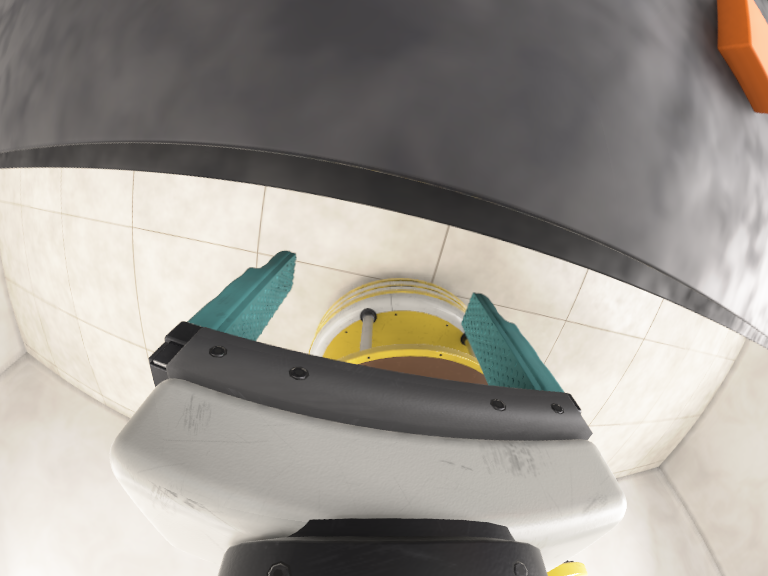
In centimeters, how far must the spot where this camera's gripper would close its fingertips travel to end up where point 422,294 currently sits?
66.5

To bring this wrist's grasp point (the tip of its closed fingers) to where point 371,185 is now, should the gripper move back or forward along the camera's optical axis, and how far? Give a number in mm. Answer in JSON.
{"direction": "back", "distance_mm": 34}

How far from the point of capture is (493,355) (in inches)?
5.51

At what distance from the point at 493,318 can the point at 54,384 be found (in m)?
2.80

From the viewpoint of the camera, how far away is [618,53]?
0.207 ft

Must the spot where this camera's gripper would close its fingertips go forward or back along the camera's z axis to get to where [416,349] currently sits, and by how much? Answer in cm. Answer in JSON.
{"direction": "forward", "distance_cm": 40.8}

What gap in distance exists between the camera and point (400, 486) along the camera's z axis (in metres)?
0.04

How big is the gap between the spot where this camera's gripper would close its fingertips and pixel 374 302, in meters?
0.64

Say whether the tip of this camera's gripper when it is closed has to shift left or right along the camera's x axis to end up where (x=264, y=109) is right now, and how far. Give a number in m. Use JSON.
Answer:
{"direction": "left", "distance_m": 0.035}

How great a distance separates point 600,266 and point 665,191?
3.74 inches

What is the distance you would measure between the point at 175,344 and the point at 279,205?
920mm

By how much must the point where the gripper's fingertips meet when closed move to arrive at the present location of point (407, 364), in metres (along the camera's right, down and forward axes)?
(0.049, 0.154, 0.419)

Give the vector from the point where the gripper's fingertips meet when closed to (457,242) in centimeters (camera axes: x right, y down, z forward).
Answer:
(23.9, -14.9, 77.2)

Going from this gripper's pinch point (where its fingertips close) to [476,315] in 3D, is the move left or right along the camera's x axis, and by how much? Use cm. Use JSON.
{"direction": "right", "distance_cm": 5.5}

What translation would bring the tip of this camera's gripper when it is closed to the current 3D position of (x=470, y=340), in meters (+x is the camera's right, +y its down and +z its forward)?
(0.052, 0.030, -0.013)

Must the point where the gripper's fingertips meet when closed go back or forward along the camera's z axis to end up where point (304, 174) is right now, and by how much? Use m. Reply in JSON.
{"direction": "back", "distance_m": 0.037}

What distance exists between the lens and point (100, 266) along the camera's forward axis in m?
0.97

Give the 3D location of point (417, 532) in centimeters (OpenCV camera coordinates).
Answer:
(0.5, 3.4, 3.2)

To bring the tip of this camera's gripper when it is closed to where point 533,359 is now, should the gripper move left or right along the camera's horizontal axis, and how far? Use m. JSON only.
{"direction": "right", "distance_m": 0.066}

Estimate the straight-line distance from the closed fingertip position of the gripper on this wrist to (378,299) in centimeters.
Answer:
64.4
